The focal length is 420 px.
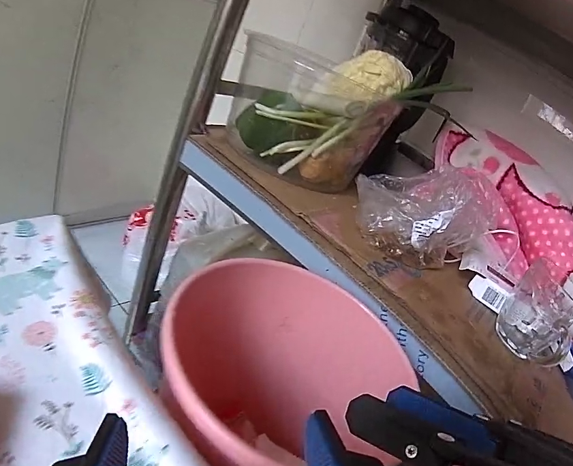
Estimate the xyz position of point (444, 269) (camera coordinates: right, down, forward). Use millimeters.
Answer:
(196, 38, 495)

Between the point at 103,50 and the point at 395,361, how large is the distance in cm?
87.1

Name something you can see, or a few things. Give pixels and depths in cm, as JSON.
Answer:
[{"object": "floral-cloth table", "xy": [32, 331], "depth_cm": 23.9}]

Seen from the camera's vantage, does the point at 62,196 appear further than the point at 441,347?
Yes

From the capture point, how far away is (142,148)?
1090 millimetres

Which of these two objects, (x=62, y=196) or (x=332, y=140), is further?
(x=62, y=196)

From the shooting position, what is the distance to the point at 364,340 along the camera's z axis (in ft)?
1.323

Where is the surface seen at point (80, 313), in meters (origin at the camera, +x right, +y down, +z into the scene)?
(-0.141, 0.052, 0.260)

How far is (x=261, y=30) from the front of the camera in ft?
3.148

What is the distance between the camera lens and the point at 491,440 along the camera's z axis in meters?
0.160

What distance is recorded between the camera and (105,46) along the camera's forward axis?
0.830 m

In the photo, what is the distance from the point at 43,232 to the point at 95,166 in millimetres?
778

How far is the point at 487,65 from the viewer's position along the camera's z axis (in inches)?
25.55

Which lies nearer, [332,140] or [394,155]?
[332,140]

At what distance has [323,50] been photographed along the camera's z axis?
863 millimetres

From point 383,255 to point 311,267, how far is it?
3.20 inches

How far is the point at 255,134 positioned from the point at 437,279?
27.4 cm

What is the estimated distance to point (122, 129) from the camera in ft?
3.297
